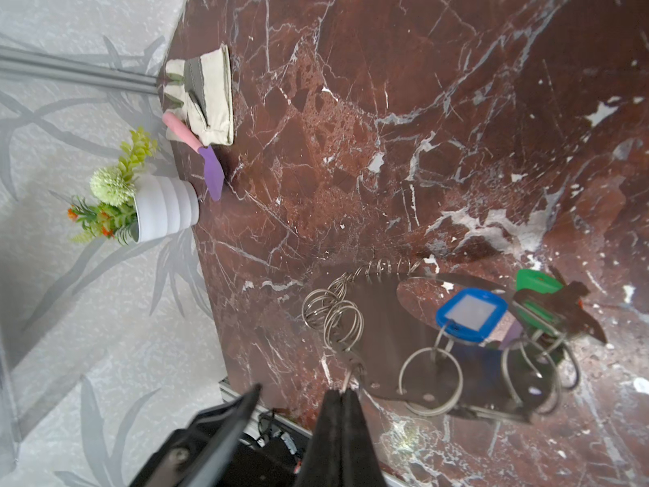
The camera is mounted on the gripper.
In this photo, of the point at column 472, row 279 and the point at column 551, row 163, the more distant one is the point at column 472, row 279.
In this photo, of the point at column 310, row 364 and the point at column 185, row 266, the more distant one is the point at column 185, row 266.
In this photo, of the point at column 186, row 343 and the point at column 155, row 33, the more distant one is the point at column 186, row 343.
The estimated depth of the point at column 90, row 356 from the camera is 23.1 in.
The segment joining the point at column 186, row 343 and the point at column 185, row 266 has a length of 7.2 in.
The 3D distance between the point at column 90, row 356 and the point at column 310, row 364 comes to 19.5 in.
The point at column 472, row 279 lies at a distance from the point at column 155, row 33 of about 28.9 in.
